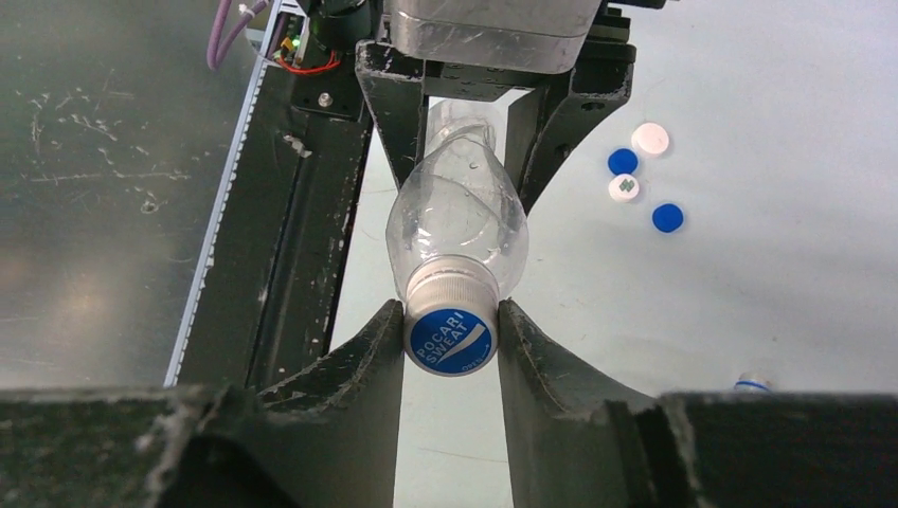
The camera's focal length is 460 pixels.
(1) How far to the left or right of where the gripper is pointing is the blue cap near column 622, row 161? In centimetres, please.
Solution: My estimate is 18.8 centimetres to the right.
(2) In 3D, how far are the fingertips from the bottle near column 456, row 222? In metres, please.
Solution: The bottle near column 456, row 222 is 0.032 metres away.
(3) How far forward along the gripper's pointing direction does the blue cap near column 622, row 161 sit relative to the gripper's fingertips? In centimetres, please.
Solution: Approx. 31.8 centimetres.
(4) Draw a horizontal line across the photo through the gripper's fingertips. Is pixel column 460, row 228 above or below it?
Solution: Pixel column 460, row 228 appears above the gripper's fingertips in the photo.
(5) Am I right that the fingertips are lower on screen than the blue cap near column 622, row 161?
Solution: Yes.
